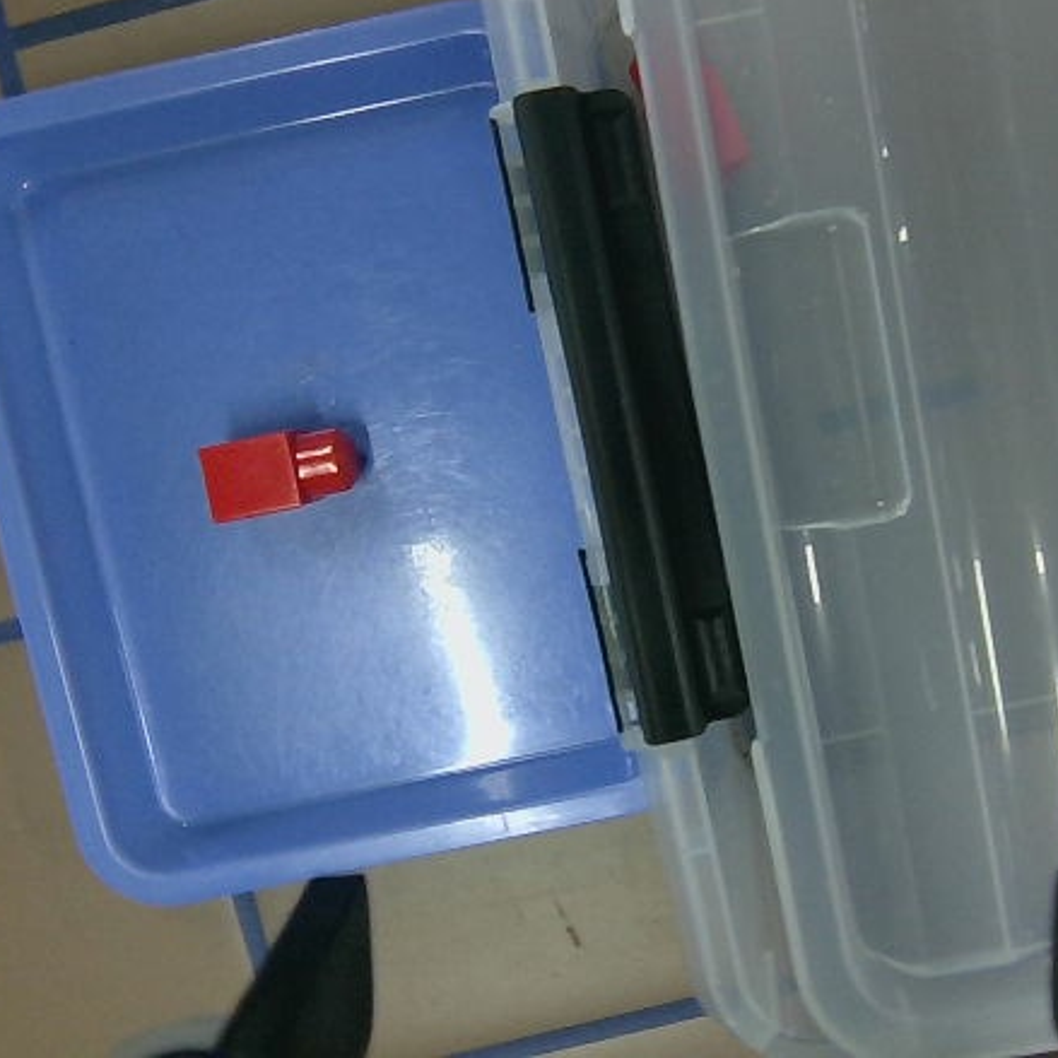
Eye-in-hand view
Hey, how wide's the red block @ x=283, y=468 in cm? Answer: 3 cm.
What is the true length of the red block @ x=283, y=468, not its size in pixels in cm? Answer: 6 cm.
